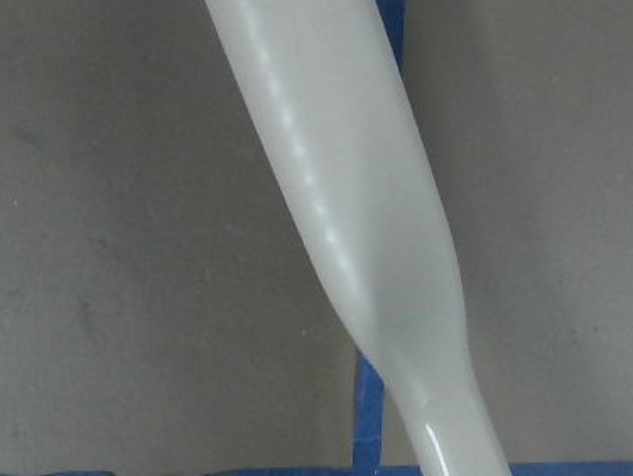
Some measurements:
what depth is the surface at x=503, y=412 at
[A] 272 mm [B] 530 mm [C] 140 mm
A
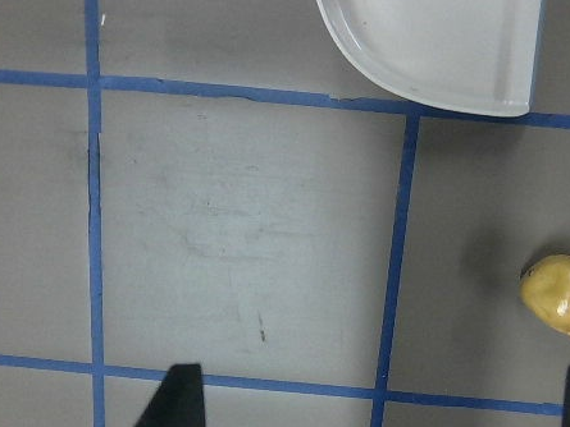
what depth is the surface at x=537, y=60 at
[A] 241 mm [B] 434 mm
B
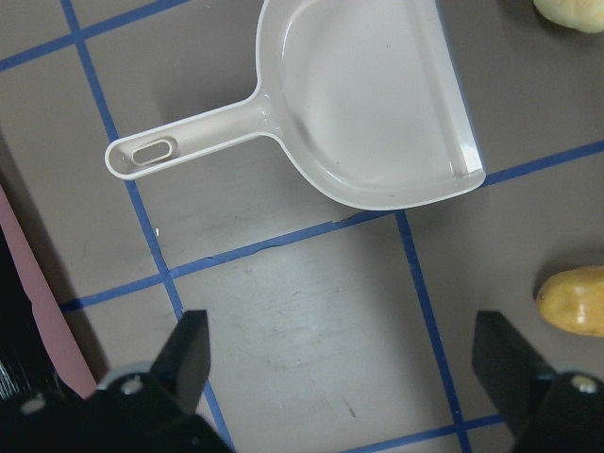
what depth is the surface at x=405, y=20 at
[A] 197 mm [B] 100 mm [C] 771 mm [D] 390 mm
D
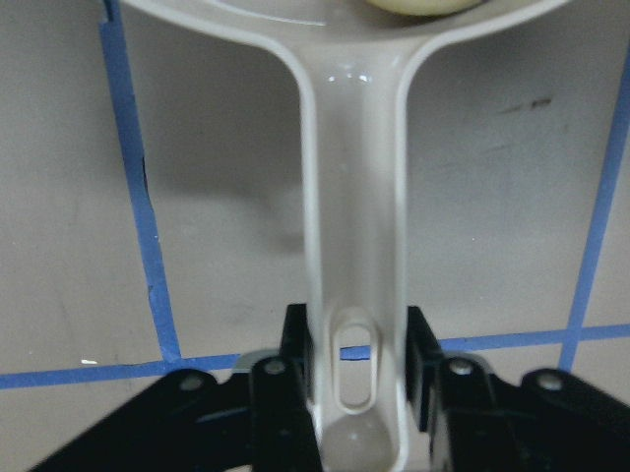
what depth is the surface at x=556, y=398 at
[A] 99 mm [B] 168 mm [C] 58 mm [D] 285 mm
A
